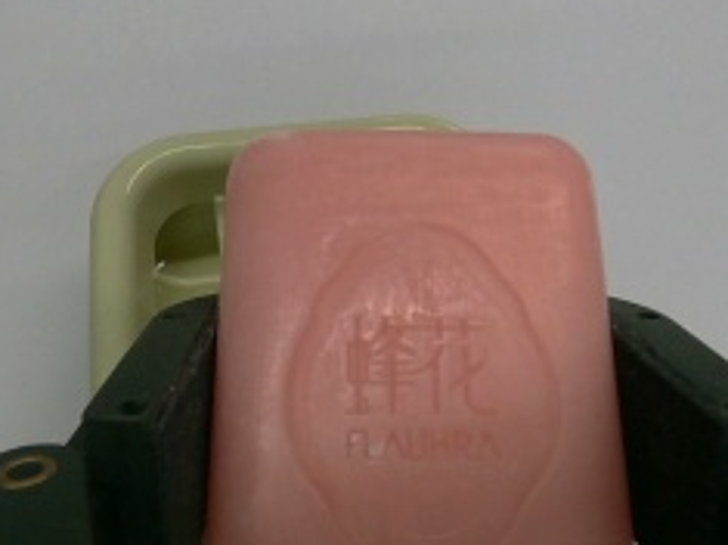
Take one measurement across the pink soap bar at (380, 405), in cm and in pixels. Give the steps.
Physical size ≈ 4.8 cm
Edges: (218, 405), (614, 405)
Apparent size = 614 − 218 = 396 px
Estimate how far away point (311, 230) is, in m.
0.084
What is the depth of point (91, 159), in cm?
17.2
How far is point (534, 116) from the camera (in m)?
0.186
